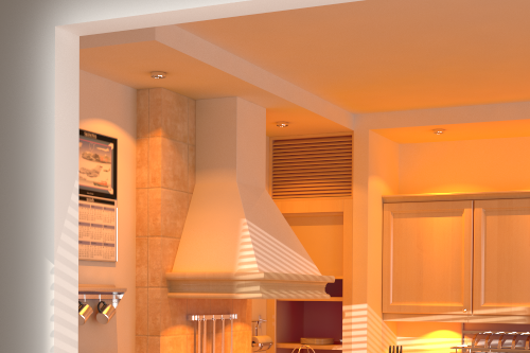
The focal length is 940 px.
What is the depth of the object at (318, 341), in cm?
618.2
